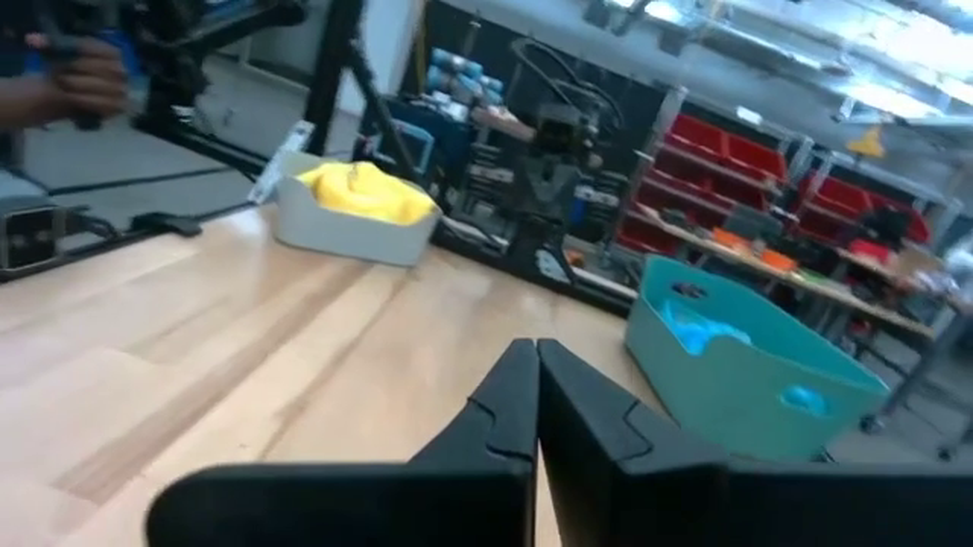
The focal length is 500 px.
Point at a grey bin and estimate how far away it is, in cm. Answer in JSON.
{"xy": [326, 230], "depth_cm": 57.2}
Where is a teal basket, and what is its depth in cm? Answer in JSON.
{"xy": [771, 394], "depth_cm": 43.9}
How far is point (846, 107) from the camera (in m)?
3.932
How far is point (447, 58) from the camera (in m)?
2.578
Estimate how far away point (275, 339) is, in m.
0.395
